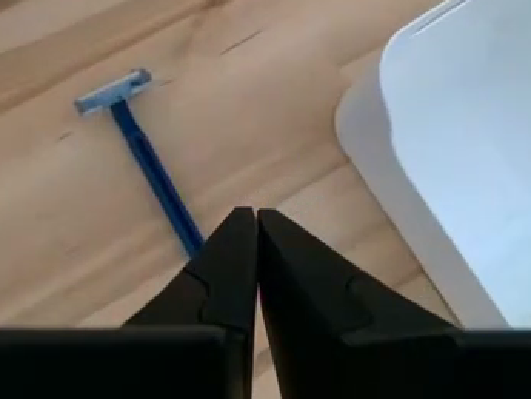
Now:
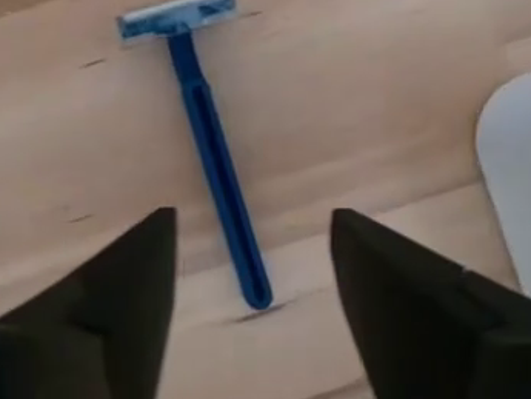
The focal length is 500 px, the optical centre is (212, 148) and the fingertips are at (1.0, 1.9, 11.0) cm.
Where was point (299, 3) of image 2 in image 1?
[196, 69]
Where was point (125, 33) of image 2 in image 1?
[81, 110]
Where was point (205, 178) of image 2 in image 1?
[157, 201]
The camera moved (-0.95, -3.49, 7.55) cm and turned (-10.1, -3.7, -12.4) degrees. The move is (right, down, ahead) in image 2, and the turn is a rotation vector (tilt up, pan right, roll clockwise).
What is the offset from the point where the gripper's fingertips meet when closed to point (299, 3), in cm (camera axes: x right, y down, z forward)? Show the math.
In image 1: (196, 69)
Lens distortion: small
Corrected for the turn = (196, 69) rotated by (10.1, 3.7, 12.4) degrees = (256, -23)
Disparity in x = 256 - 299 = -43 px
Pixels from centre = 256 - 212 = 44 px
Depth = (focal length * move right - pixels from centre * move ahead) / disparity = (500 * (-0.95) - 44 * 7.55) / (-43) = (-475 - 332.2) / (-43) = -807.2 / (-43) = 18.8 cm
Right of the camera = (x - centre x) * depth / focal length = (299 - 212) * 18.8 / 500 = 3.3 cm
Down from the camera = (y - centre y) * depth / focal length = (3 - 148) * 18.8 / 500 = -5.5 cm
Offset = (right, down, depth) - fingertips = (3.3, -5.5, 18.8) - (1.0, 1.9, 11.0) = (2.3, -7.4, 7.8) cm
Between the fingers? no
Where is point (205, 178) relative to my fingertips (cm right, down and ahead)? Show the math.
In image 1: (157, 201)
Lens distortion: small
Corrected for the turn = (157, 201) rotated by (10.1, 3.7, 12.4) degrees = (189, 104)
Disparity in y = 104 - 178 = -74 px
Pixels from centre = 104 - 148 = -44 px
Depth = (focal length * move down - pixels from centre * move ahead) / disparity = (500 * (-3.49) - (-44) * 7.55) / (-74) = (-1745 - (-332.2)) / (-74) = -1412.8 / (-74) = 19.1 cm
Right of the camera = (x - centre x) * depth / focal length = (205 - 212) * 19.1 / 500 = -0.3 cm
Down from the camera = (y - centre y) * depth / focal length = (178 - 148) * 19.1 / 500 = 1.1 cm
Offset = (right, down, depth) - fingertips = (-0.3, 1.1, 19.1) - (1.0, 1.9, 11.0) = (-1.3, -0.8, 8.1) cm
Between the fingers? no
